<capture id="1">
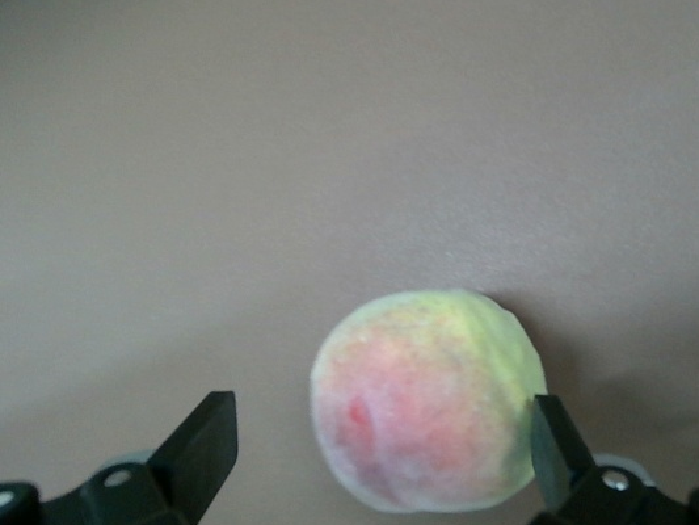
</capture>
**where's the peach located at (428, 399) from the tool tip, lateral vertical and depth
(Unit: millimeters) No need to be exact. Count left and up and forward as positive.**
(-12, +11, -18)

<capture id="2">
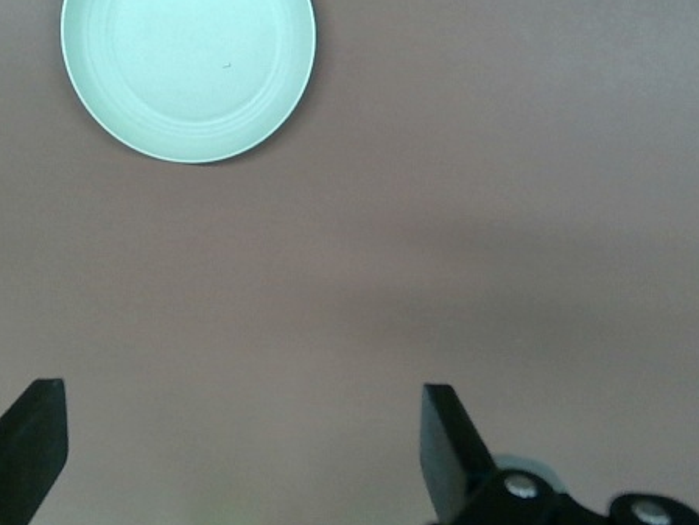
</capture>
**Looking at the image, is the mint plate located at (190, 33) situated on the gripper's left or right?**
left

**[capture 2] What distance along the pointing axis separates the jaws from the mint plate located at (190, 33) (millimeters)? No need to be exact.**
411

